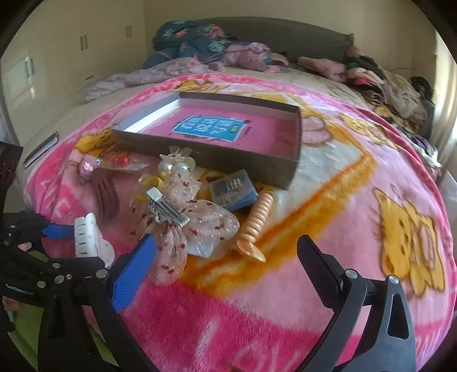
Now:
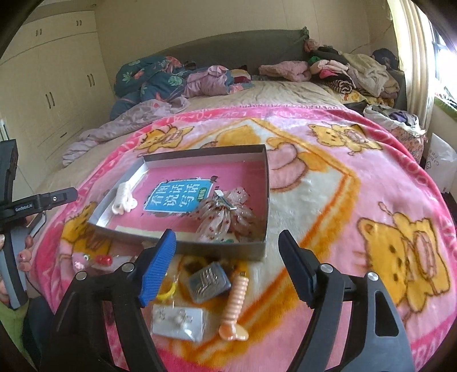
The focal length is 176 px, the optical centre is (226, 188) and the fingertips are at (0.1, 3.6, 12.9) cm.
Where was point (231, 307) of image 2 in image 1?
[253, 220]
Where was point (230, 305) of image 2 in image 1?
[252, 218]
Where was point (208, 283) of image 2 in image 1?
[234, 187]
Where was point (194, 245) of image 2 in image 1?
[224, 151]
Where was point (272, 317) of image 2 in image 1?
[293, 244]
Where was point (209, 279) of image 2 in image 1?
[235, 183]
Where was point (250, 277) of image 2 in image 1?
[274, 200]
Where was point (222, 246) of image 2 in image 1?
[253, 154]
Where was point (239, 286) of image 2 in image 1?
[264, 201]
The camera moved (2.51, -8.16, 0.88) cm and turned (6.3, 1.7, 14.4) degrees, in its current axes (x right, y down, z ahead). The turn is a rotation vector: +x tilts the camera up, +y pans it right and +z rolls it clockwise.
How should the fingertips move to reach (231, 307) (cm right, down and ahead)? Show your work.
Match in image 1: (253, 220)
Lens distortion: too large to triangulate
Depth by eye ≈ 15.1 cm
Right of the camera ≈ 0.5 cm
Down from the camera ≈ 12.2 cm
From the fingertips = (right, down, depth) − fingertips = (0.5, 12.2, 15.1) − (0.1, 3.6, 12.9) = (0.4, 8.6, 2.2) cm
Between the fingers? no
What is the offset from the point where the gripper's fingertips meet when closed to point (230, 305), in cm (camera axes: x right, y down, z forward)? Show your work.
Match in image 1: (252, 218)
Lens distortion: too large to triangulate
Depth by eye ≈ 15.2 cm
Right of the camera ≈ 0.4 cm
Down from the camera ≈ 12.1 cm
From the fingertips = (right, down, depth) − fingertips = (0.4, 12.1, 15.2) − (0.1, 3.6, 12.9) = (0.3, 8.5, 2.3) cm
Between the fingers? no
